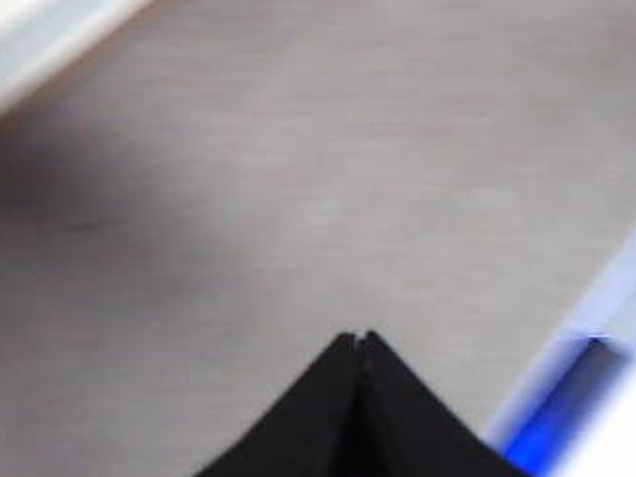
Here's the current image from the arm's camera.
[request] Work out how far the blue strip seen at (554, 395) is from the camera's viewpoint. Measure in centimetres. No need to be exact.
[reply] 37 centimeters.
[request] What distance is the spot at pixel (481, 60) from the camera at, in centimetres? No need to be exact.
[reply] 42 centimeters.
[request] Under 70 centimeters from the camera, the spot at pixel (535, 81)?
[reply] Yes.
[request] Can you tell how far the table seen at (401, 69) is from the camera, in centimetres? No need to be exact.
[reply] 41 centimeters.
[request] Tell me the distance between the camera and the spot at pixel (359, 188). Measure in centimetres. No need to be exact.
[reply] 39 centimeters.
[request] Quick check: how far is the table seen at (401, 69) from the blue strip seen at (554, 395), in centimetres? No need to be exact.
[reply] 16 centimeters.
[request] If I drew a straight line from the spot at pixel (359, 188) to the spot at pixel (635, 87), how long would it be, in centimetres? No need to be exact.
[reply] 15 centimeters.
